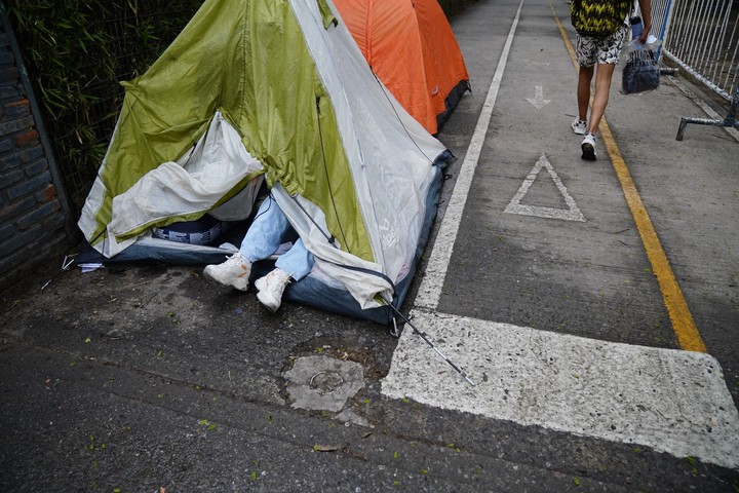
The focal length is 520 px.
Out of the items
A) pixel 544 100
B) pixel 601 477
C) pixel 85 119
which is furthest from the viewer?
pixel 544 100

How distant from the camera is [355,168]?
120 inches

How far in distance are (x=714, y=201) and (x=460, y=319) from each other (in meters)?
2.90

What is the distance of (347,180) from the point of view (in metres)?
3.04

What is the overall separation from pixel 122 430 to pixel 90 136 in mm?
2267

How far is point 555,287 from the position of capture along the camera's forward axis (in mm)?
3271

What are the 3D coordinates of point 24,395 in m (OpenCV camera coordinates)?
(-1.64, 0.71, 2.46)

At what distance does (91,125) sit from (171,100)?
0.80 meters

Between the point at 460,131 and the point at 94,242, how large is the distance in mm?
4179

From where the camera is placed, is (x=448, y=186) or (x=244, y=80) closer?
(x=244, y=80)

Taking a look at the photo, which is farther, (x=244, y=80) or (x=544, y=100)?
(x=544, y=100)

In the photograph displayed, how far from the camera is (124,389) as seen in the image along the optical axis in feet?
8.18

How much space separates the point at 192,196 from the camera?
3.30 m

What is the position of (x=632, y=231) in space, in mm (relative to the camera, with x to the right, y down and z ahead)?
(2003, -113, 3928)

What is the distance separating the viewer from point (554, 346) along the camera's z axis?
275cm

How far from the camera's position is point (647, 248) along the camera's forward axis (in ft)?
12.1

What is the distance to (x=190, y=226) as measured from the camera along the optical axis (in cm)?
339

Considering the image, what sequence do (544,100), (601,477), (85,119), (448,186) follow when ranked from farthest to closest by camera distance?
(544,100) > (448,186) > (85,119) > (601,477)

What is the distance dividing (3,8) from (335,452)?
302 cm

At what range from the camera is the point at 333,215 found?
3.03 m

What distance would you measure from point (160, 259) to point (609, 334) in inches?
110

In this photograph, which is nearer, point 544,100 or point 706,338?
point 706,338

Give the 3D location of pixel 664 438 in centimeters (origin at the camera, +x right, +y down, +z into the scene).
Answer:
(127, 82, 222)
